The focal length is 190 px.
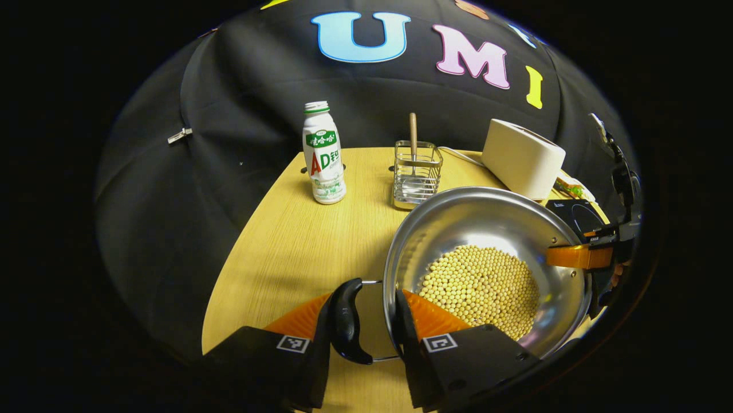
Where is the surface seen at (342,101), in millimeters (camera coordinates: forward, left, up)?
(493, 90, 395)

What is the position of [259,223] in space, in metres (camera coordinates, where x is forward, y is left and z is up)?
(0.275, 0.188, -0.026)

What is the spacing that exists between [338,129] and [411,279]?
56.3cm

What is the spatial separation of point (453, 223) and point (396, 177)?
0.133 meters

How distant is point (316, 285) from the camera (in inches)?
7.68

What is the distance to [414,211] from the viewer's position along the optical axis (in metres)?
0.179

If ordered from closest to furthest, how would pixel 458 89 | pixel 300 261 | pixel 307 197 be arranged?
pixel 300 261, pixel 307 197, pixel 458 89

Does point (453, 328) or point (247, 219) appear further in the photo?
point (247, 219)

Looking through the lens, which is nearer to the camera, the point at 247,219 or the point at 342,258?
the point at 342,258

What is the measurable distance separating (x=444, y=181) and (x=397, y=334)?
0.380m

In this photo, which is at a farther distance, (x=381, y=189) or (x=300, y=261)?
(x=381, y=189)

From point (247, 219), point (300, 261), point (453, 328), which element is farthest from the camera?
point (247, 219)

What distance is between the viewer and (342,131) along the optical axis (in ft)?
1.863

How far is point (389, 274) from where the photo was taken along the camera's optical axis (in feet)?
0.428

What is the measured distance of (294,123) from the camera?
0.496m

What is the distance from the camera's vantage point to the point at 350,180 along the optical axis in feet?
1.287

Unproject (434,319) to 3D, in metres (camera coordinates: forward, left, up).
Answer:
(0.089, -0.039, -0.074)

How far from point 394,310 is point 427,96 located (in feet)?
2.237

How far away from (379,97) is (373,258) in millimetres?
559

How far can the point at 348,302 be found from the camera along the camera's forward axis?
0.116 m

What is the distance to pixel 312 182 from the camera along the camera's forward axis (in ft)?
0.959

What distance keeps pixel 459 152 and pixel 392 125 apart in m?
0.250

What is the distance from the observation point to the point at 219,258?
51.5cm
